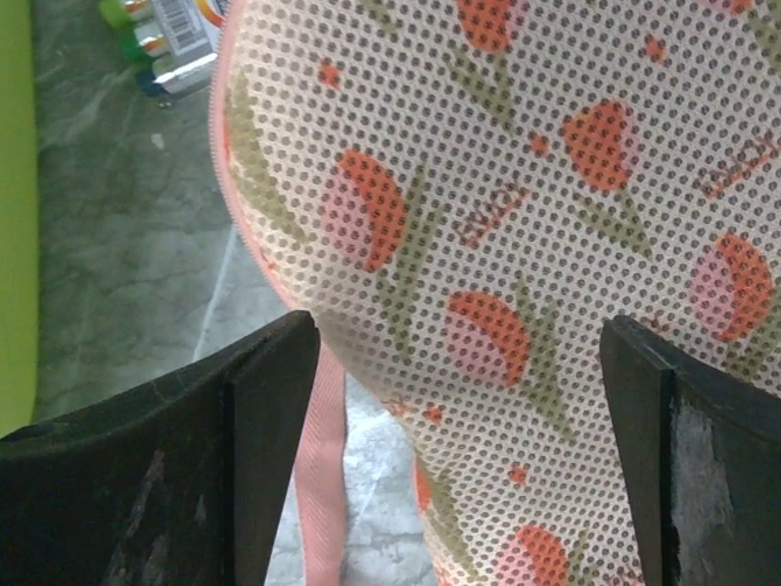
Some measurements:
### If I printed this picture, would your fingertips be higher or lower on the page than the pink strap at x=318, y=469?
Higher

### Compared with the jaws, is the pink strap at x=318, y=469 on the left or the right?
Left

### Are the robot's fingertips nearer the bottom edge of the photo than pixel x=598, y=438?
No

